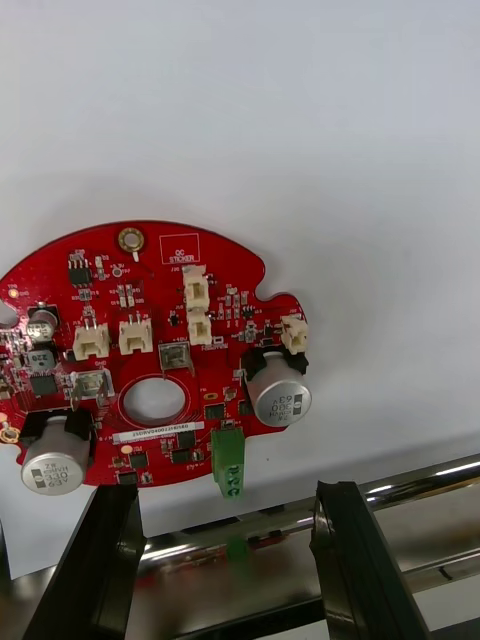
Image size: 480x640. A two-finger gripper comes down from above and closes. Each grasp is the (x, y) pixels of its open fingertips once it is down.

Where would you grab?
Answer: [[177, 452], [271, 452]]

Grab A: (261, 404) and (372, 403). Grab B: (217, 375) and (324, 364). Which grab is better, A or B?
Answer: B

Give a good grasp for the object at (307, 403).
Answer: [[207, 362], [335, 359]]

